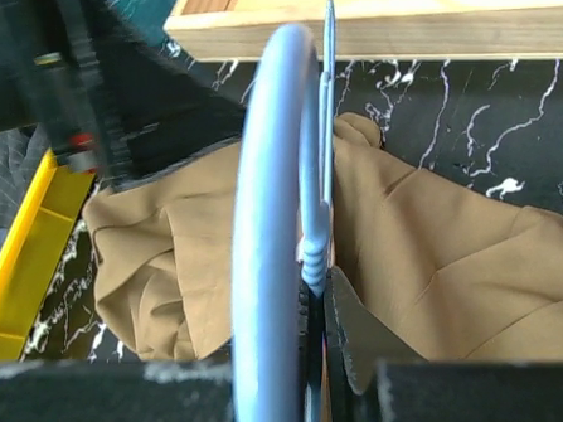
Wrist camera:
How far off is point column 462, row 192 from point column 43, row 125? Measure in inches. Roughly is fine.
~9 in
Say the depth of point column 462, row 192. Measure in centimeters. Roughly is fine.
~31 cm
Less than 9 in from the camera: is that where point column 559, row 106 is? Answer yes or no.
No
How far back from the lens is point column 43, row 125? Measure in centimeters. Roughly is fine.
~22 cm
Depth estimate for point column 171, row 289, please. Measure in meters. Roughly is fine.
~0.36 m
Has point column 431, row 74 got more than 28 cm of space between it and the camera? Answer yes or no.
Yes
